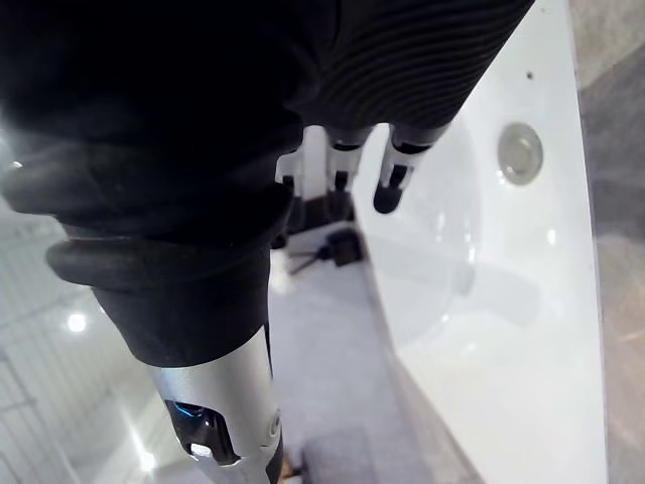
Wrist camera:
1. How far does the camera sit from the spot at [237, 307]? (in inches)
2.5 in
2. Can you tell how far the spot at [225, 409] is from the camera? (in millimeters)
74 mm
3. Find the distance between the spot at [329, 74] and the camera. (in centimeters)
6.9 cm
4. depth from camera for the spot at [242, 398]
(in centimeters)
7.5 cm
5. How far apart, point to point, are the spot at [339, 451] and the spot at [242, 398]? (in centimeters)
61.8 cm
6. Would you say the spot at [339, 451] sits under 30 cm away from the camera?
No
